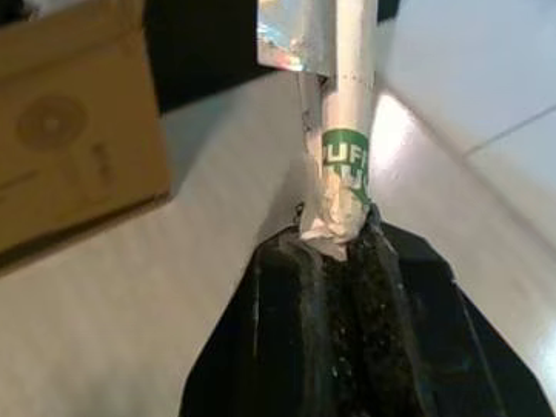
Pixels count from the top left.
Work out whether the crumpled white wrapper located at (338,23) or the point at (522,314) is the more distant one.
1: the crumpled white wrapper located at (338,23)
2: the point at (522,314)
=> 2
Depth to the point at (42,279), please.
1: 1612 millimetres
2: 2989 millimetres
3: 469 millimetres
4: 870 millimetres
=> 4
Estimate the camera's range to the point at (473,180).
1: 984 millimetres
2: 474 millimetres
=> 1
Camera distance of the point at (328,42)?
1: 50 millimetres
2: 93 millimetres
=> 2
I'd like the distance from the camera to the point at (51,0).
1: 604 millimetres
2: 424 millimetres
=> 1
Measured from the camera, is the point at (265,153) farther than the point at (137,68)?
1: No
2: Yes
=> 2
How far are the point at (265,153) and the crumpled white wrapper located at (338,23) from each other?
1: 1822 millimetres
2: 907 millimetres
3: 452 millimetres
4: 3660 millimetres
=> 2
